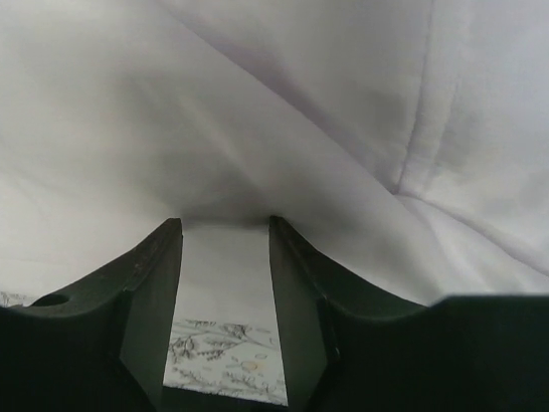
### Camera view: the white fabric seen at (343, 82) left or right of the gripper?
Right

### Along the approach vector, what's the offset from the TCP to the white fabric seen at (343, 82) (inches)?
0.4 in

